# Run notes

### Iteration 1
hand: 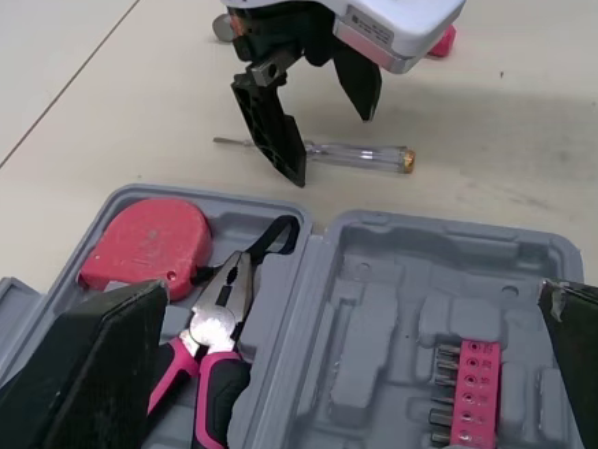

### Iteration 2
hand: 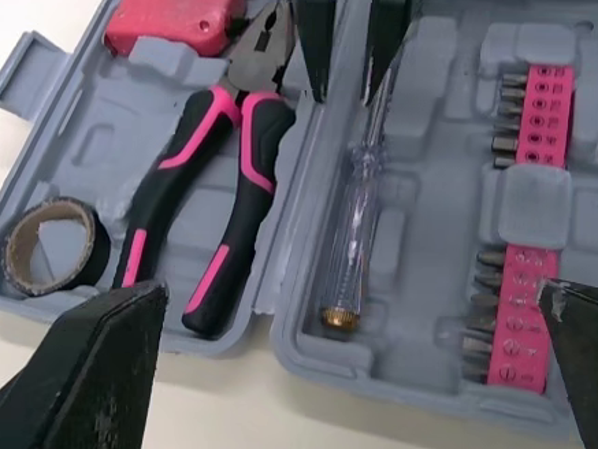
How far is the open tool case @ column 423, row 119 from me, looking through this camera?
20.8 cm
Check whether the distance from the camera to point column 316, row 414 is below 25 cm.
yes
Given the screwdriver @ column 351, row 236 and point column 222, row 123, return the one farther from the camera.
point column 222, row 123
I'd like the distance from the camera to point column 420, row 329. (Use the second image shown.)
17.8 cm
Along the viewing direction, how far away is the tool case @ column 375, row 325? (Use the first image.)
24.0 cm
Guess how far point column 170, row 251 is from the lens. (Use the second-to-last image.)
27.8 cm
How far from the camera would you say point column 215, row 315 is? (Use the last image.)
18.6 cm
